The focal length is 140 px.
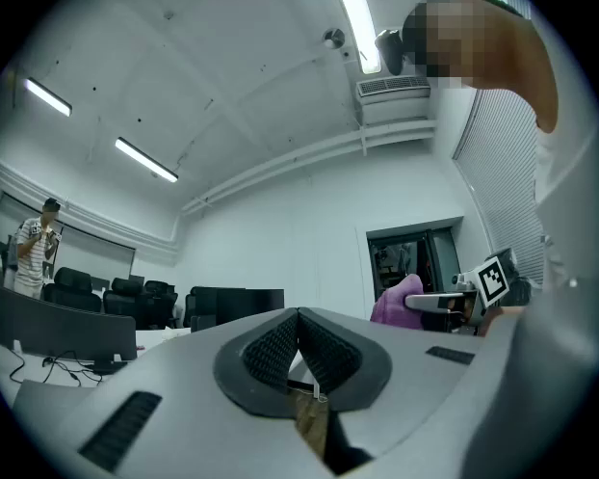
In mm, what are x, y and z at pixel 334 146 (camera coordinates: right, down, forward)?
(498, -1320, 1811)

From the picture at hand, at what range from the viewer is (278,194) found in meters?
2.338

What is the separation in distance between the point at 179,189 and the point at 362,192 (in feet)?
12.779

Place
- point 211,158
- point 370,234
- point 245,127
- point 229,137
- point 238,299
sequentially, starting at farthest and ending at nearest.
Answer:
point 211,158 → point 229,137 → point 245,127 → point 370,234 → point 238,299

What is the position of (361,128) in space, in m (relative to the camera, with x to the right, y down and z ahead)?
(0.746, -1.326, 1.409)

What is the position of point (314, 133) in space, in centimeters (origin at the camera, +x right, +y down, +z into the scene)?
(25.1, -177.0, 209.8)

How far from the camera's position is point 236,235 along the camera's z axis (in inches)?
97.39

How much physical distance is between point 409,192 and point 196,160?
11.880 feet

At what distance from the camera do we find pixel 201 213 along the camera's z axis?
3283 mm

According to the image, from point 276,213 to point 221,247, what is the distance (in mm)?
1283

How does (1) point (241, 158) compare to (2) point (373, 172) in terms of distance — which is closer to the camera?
(2) point (373, 172)

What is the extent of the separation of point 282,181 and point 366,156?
4.614 ft

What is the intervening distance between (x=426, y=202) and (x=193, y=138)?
3620mm

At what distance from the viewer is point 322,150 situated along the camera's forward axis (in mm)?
1899

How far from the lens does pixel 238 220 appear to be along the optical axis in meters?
2.574

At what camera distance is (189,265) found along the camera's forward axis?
2863mm

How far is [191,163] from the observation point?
232.9 centimetres

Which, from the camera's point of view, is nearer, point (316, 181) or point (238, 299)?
point (238, 299)

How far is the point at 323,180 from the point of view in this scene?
2055mm

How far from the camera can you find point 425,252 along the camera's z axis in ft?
4.916

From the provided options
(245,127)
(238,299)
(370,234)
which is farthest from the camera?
(245,127)

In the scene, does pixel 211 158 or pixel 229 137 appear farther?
pixel 211 158

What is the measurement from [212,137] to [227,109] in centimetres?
67.0
